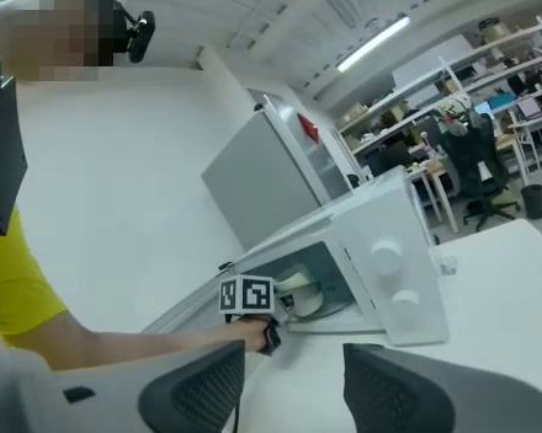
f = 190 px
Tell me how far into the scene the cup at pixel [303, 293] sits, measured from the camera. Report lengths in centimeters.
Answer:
~33.1 centimeters
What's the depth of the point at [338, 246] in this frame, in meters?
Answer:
~0.258 meters
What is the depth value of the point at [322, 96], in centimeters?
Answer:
~335.8 centimeters
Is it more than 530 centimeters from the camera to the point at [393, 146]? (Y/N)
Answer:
N
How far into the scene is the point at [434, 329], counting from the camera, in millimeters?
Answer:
~164 millimeters
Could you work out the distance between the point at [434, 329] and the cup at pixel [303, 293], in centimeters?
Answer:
~22.9 centimeters
